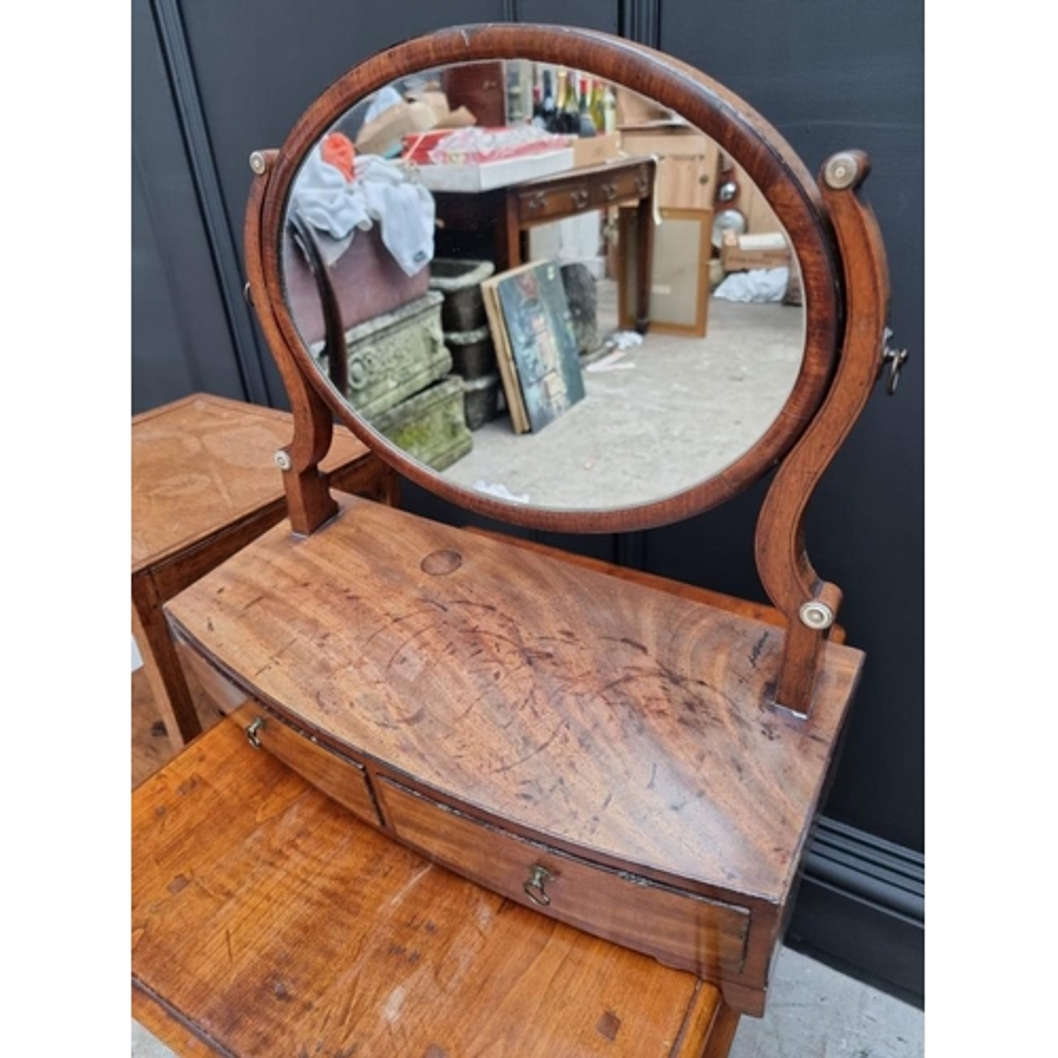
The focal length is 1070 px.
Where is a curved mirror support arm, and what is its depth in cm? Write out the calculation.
Position in the image: (824, 439)
Edge pixels: (781, 705), (866, 159)
Apparent size = √((866 - 781)² + (705 - 159)²) = 553 px
Actual size ≈ 34.0 cm
Distance = focal length × actual size / apparent size = 1070 × 34.0 / 553 = 65.8 cm
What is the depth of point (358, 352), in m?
0.881
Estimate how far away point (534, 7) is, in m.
0.902
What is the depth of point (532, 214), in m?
0.776
